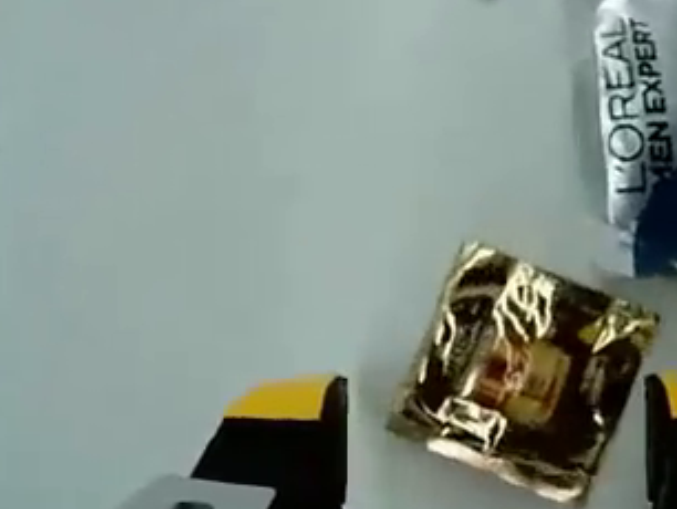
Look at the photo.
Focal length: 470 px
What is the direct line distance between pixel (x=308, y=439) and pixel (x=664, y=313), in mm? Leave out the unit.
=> 103
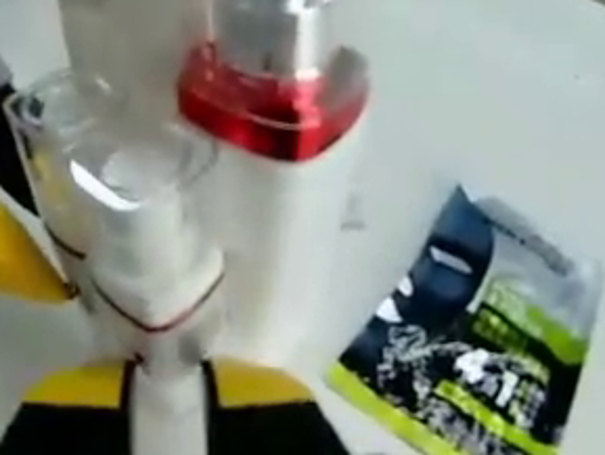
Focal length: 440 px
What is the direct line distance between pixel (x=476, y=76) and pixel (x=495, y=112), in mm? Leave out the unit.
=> 59
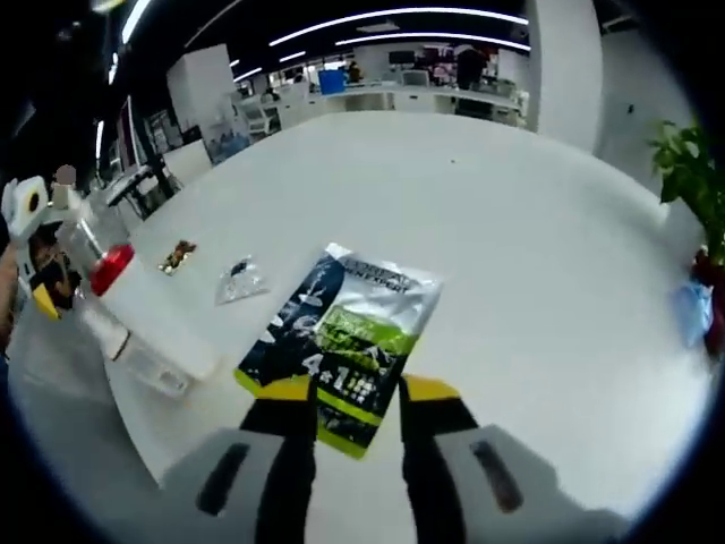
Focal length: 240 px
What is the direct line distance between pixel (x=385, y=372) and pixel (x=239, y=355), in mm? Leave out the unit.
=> 121
